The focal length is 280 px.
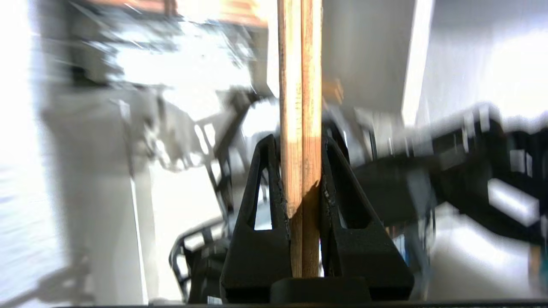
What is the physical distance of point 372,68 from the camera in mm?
415

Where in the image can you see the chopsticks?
(299, 64)
